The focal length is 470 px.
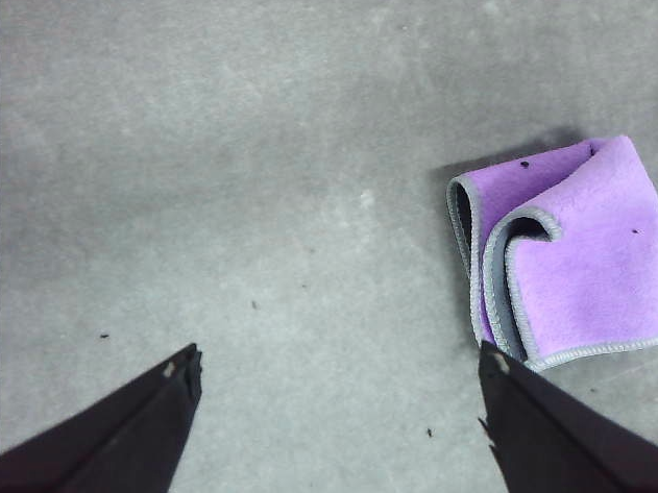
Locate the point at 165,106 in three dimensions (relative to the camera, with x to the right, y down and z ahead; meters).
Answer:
(-0.085, -0.073, 0.251)

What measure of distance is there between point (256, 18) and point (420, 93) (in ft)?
0.34

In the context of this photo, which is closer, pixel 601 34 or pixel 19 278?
pixel 19 278

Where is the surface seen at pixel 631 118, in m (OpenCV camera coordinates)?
(0.203, -0.086, 0.314)

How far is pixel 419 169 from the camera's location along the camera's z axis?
0.28m

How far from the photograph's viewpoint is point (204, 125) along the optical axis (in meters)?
0.26

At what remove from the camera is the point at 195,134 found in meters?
0.25

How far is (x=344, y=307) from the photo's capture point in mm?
267

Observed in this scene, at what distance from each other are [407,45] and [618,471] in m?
0.26

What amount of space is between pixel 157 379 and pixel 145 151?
0.17 meters

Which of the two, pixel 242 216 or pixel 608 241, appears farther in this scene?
pixel 608 241

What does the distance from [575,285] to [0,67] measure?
1.075 ft

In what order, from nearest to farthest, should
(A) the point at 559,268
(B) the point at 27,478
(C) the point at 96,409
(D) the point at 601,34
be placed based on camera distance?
(B) the point at 27,478 → (C) the point at 96,409 → (A) the point at 559,268 → (D) the point at 601,34

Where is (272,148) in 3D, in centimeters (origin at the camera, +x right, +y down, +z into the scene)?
(-3.1, -5.4, 26.2)

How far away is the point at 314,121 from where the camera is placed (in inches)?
10.53

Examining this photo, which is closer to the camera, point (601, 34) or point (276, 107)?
point (276, 107)

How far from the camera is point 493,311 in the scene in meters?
0.27

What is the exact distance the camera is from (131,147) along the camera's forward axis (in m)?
0.25

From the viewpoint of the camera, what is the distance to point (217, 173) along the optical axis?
255 millimetres

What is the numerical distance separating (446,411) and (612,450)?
8.34 inches

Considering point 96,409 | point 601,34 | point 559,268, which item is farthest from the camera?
point 601,34

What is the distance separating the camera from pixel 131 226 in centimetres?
24.5

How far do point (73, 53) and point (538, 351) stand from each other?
0.958 feet
